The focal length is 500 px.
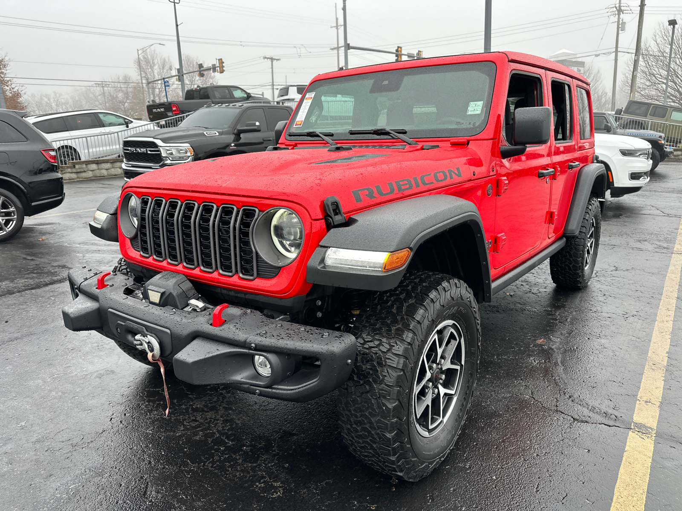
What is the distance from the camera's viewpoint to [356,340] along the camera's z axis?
2090 mm

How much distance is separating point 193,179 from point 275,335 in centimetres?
98

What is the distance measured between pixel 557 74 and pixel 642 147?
6.65 meters

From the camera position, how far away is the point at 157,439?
2725 millimetres

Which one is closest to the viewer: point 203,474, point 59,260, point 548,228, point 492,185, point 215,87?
point 203,474

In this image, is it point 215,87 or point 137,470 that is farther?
point 215,87

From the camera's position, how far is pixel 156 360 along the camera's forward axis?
2270 millimetres

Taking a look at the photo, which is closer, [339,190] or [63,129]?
[339,190]

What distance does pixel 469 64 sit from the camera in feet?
10.6

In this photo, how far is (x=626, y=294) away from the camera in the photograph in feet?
16.0

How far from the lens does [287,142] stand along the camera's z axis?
147 inches

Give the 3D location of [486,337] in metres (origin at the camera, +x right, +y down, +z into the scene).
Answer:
(1.13, 0.64, 3.90)

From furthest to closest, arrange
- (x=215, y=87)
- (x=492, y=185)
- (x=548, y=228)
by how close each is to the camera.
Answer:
(x=215, y=87), (x=548, y=228), (x=492, y=185)

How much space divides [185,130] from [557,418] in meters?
9.48

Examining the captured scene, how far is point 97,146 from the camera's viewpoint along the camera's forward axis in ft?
51.7

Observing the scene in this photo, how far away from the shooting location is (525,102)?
11.8 ft

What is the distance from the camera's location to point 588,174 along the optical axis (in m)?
4.38

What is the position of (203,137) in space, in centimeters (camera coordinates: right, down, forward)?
(-279, -240, 1019)

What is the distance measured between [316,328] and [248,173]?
86 cm

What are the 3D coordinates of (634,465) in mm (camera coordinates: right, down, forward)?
(1423, 1018, 2422)

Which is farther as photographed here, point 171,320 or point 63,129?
point 63,129

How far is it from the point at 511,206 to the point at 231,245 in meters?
1.93

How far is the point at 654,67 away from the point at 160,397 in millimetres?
48379
